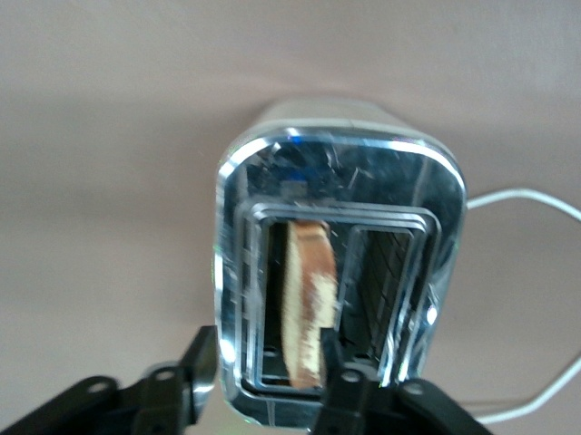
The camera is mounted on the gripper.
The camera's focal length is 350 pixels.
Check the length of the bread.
Somewhere around 9.9cm.
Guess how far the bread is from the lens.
About 18.6cm from the camera.
